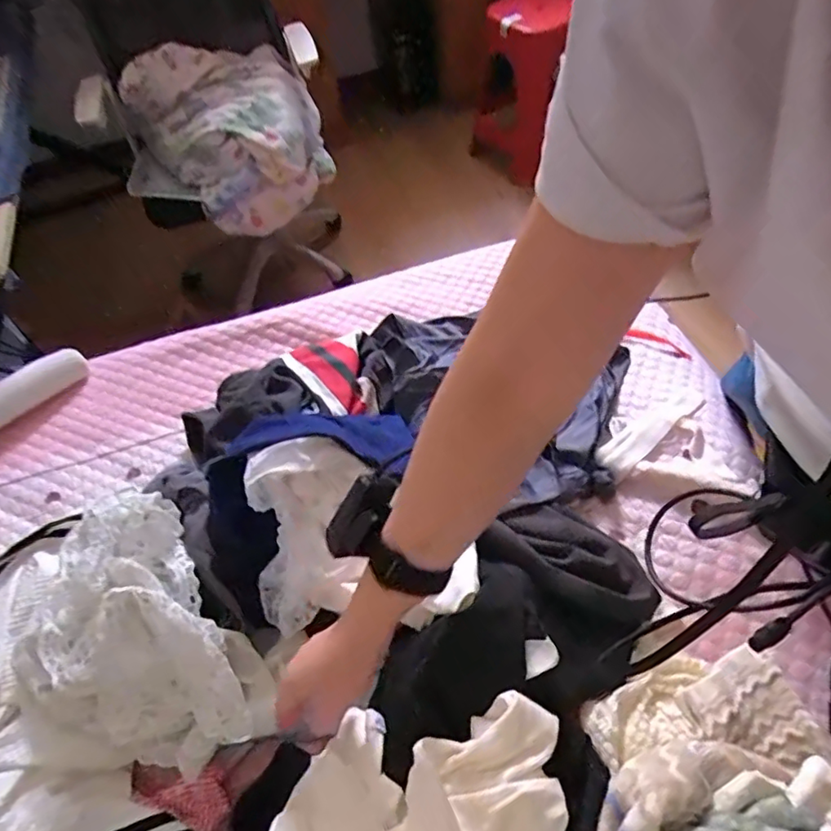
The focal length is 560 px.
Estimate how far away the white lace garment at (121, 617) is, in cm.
53.1
